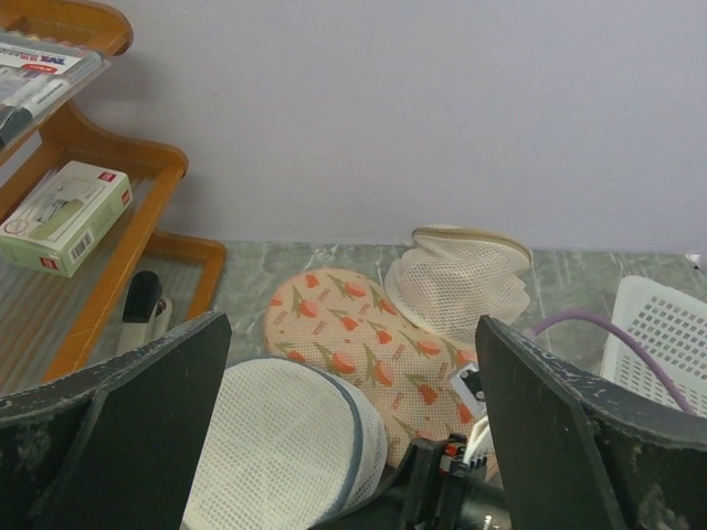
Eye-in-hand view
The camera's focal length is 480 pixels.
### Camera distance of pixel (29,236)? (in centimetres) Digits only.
39.2

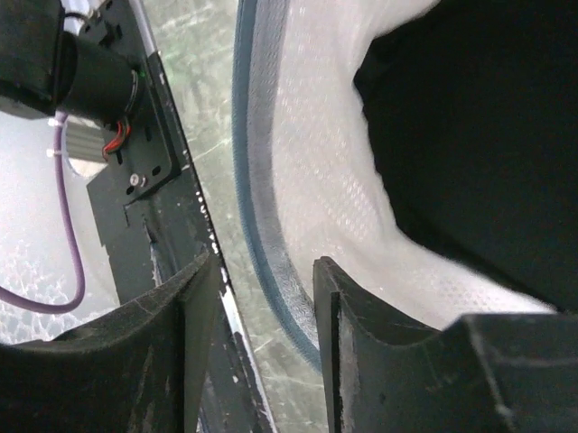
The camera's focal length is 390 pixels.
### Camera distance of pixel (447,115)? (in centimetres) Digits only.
18.7

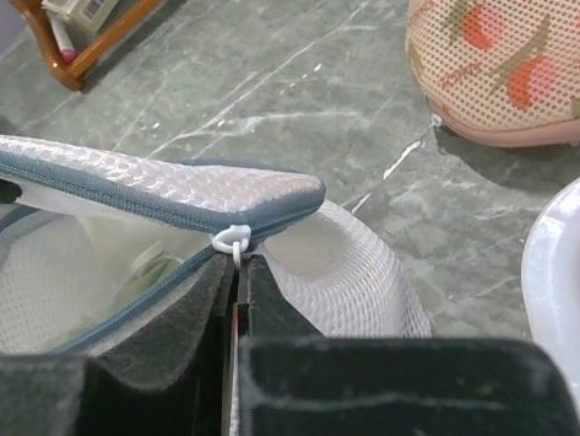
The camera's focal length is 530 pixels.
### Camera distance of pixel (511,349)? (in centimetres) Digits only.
3.5

